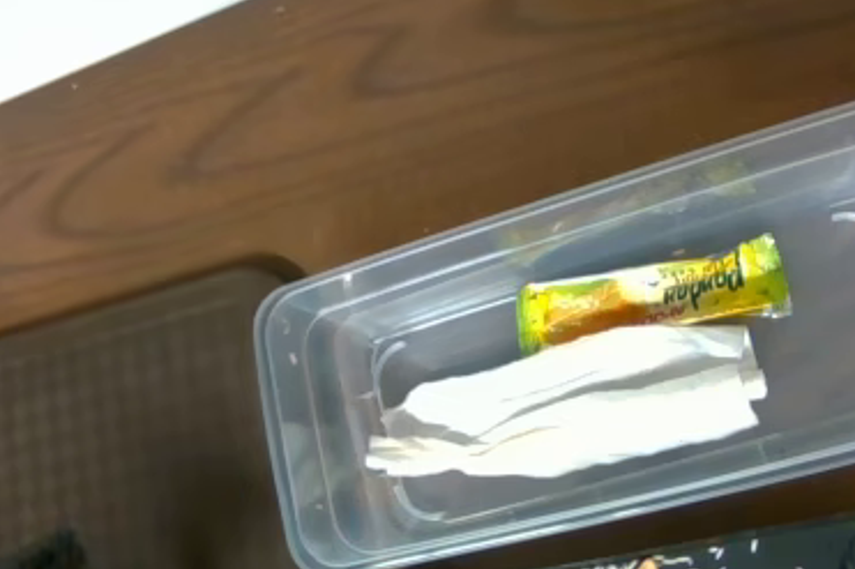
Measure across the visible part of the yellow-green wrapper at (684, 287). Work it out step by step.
Actual span ≈ 12.9 cm
Endpoints: (517, 313), (782, 273)
Span in pixels = √((782 - 517)² + (313 - 273)²) = 268 px
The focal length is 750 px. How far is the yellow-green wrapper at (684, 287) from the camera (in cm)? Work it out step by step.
Distance from the camera = focal length · actual span / span in pixels = 750 · 12.9 / 268 = 36.1 cm
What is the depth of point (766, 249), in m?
0.36
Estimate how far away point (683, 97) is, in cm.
41.0
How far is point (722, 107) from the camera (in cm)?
40.4
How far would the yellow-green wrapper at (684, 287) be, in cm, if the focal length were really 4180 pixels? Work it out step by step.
Distance from the camera = focal length · actual span / span in pixels = 4180 · 12.9 / 268 = 201.2 cm
